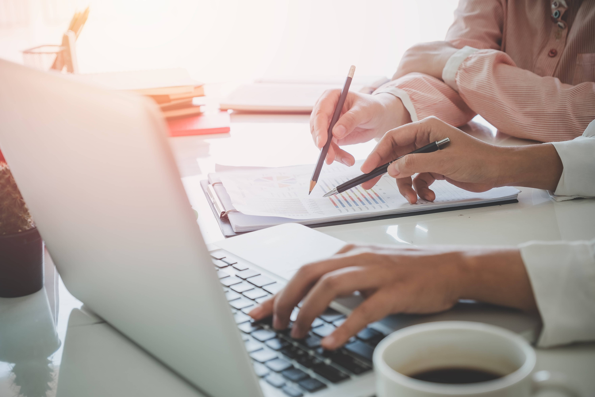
the wooden pencil @ (330, 129) depth estimate: 80 cm
farther of the black ballpoint pen @ (384, 168) and pixel (158, 138): the black ballpoint pen @ (384, 168)
more distant of pixel (147, 227) / the printed chart document: the printed chart document
spatial distance the wooden pencil @ (330, 129) to the printed chart document @ (339, 206): 11 cm
pixel (509, 73) depth from viewpoint: 90 cm
pixel (172, 107) depth estimate: 108 cm
dist the black ballpoint pen @ (384, 168) to pixel (172, 107): 46 cm
